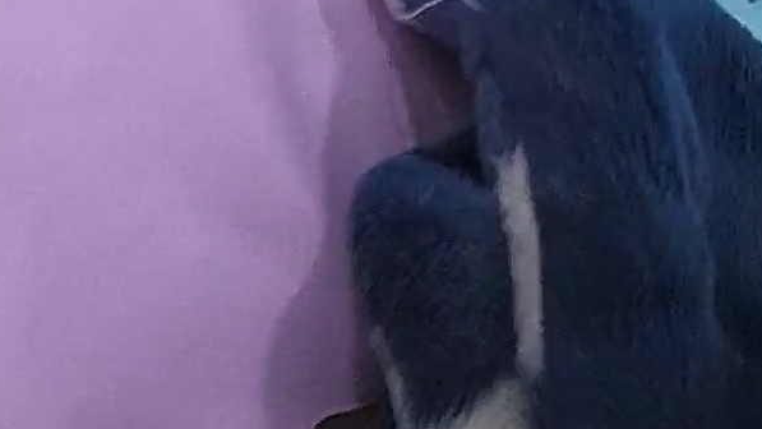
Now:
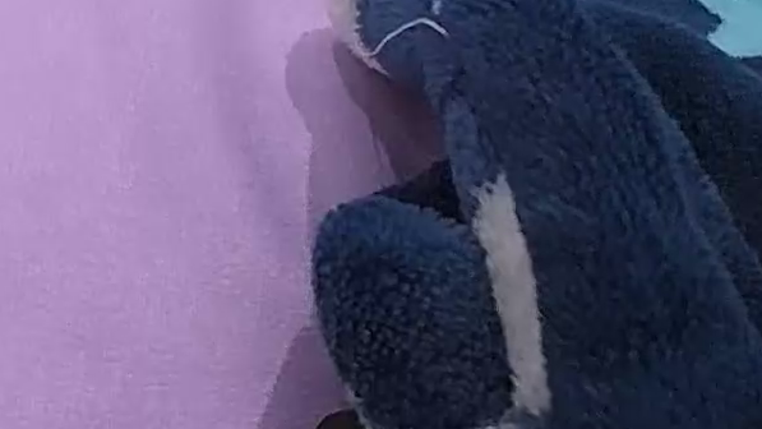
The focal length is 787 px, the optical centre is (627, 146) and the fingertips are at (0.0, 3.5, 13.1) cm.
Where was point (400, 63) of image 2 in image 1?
[438, 30]
